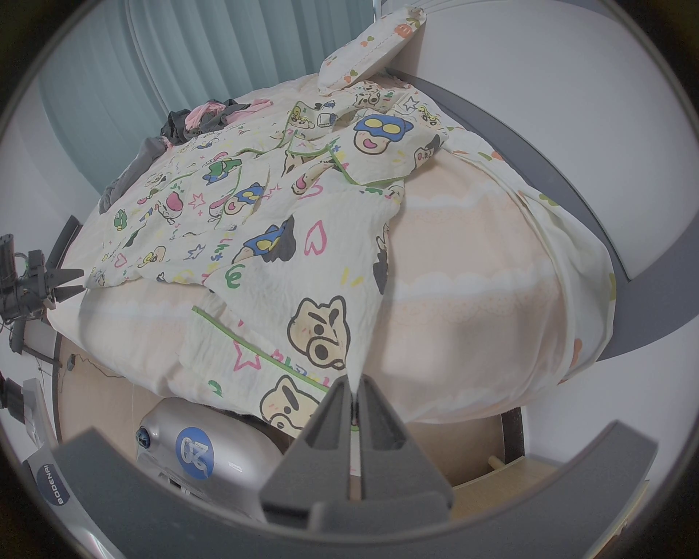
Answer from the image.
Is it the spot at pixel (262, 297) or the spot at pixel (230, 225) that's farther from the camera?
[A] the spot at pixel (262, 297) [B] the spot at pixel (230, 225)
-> B
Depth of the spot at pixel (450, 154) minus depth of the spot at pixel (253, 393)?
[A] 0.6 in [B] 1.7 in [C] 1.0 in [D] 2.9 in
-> D
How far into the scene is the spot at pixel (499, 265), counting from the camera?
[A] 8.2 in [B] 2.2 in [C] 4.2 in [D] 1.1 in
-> C
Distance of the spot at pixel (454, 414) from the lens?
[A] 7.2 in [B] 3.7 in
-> B
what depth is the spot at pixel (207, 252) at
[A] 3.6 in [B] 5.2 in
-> B
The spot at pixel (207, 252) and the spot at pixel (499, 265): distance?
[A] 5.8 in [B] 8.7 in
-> B
